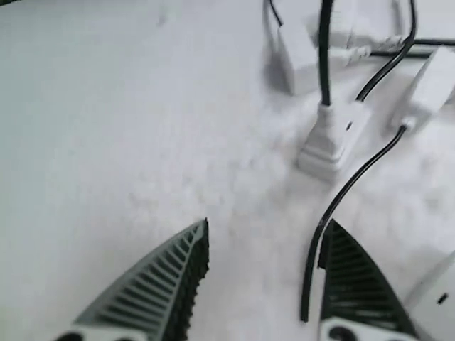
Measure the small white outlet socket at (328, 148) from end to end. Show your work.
Real span ≈ 5.3 cm
Opposite edges: (316, 176), (348, 103)
Apparent span = √((348 − 316)² + (176 − 103)²) = 80 px
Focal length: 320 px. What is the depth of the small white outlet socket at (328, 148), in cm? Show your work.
Depth = focal length × real span / apparent span = 320 × 5.3 / 80 = 21.2 cm
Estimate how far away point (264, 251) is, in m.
0.205
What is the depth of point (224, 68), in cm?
28.5
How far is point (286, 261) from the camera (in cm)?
19.9
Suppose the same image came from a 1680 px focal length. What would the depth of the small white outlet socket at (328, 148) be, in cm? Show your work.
Depth = focal length × real span / apparent span = 1680 × 5.3 / 80 = 111.3 cm
